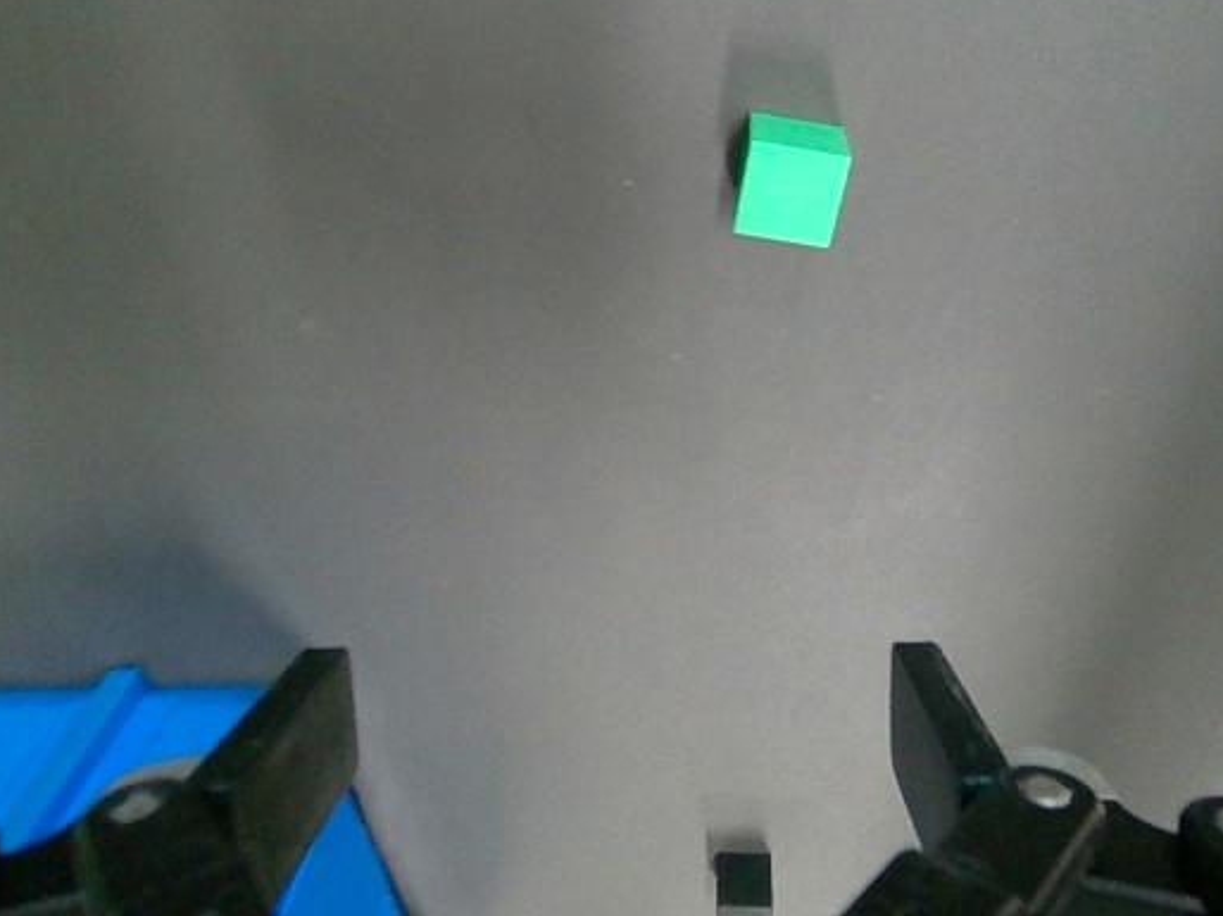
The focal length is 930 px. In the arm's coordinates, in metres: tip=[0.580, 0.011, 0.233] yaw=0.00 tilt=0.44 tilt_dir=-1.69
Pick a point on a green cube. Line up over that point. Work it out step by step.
Green cube: at (795, 179)
Going straight down, the gripper lands at: (688, 217)
Offset right in the image ≈ 0.040 m
Offset up in the image ≈ 0.026 m
Image right, in the arm's axes = (cos(yaw), sin(yaw)) = (cos(0.00), sin(0.00)) = (1.000, 0.000)
Image up, in the arm's axes = (-sin(yaw), cos(yaw)) = (0.000, 1.000)
Move = offset right × image right + offset up × image up = 0.040 × (1.000, 0.000) + 0.026 × (0.000, 1.000) = (0.040, 0.026) m
Goal = tip + move = (0.580, 0.011) + (0.040, 0.026) = (0.620, 0.037) m
Length of the move = √(0.040² + 0.026²) = 0.048 m
Lined up before moving (within 0.02 m)? 0.048 ≥ 0.02, so no
